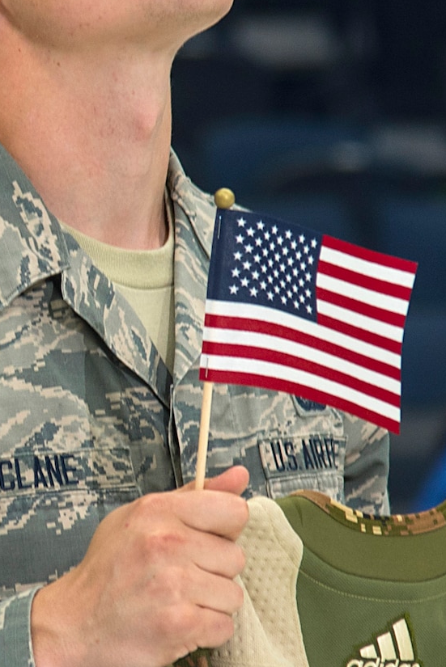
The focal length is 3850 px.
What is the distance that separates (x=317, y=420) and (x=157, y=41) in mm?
453

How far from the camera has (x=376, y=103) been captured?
1070cm

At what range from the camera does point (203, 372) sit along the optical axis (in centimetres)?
289

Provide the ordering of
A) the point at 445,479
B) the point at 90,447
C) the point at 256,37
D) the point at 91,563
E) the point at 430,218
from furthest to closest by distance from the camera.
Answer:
the point at 256,37, the point at 430,218, the point at 445,479, the point at 90,447, the point at 91,563

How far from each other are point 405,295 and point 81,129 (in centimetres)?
39

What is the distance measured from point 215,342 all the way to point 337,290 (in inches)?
8.5

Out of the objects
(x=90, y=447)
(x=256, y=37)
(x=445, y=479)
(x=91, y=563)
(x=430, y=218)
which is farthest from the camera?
(x=256, y=37)

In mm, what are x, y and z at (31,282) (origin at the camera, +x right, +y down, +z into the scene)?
(-157, -42, 3152)

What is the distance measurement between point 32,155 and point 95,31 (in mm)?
169

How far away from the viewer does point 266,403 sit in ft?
11.3

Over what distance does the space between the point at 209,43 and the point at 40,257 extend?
730cm

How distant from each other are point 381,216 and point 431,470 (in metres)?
1.36

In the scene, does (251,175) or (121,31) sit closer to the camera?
(121,31)

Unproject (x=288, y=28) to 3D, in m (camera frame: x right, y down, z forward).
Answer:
(0.19, -0.89, 11.29)

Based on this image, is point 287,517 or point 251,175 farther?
point 251,175

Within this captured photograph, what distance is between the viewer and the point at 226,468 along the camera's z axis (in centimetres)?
331

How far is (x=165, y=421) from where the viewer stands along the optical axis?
324 cm

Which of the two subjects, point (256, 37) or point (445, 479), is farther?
point (256, 37)

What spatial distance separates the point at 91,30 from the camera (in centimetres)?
322

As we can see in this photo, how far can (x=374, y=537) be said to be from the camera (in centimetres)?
301

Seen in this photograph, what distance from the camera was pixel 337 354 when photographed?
10.0 feet

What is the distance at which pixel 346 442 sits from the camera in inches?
143

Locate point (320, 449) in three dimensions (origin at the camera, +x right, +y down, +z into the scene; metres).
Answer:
(0.09, 0.11, 3.49)
